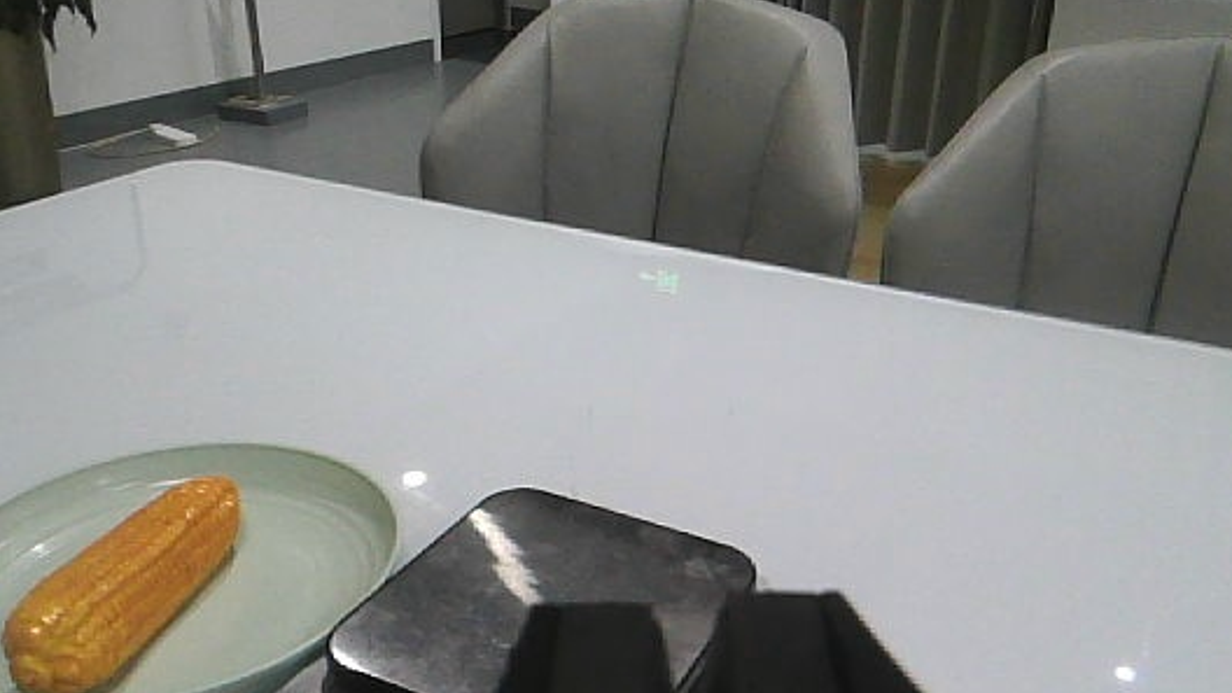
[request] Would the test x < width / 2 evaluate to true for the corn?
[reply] yes
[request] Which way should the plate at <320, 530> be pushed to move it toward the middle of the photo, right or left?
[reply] right
